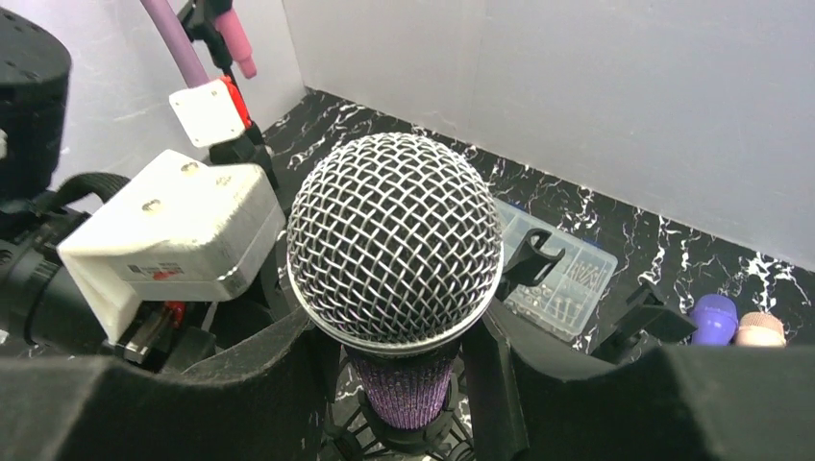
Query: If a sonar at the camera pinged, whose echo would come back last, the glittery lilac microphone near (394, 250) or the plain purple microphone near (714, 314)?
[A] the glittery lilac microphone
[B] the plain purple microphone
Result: [B] the plain purple microphone
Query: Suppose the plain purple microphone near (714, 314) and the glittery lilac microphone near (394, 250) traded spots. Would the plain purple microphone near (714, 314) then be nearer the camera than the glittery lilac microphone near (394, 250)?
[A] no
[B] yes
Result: [B] yes
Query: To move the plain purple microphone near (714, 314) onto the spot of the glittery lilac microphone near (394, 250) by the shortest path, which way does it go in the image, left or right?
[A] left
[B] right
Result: [A] left
